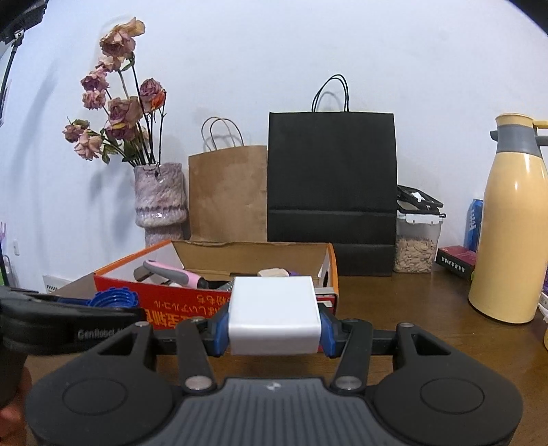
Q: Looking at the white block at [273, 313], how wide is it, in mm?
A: Around 45 mm across.
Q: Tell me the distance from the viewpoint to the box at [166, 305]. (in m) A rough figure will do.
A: Roughly 0.27 m from the viewpoint.
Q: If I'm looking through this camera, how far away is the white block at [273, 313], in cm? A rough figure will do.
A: Maybe 12 cm.
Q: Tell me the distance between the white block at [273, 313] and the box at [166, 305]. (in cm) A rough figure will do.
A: 20 cm
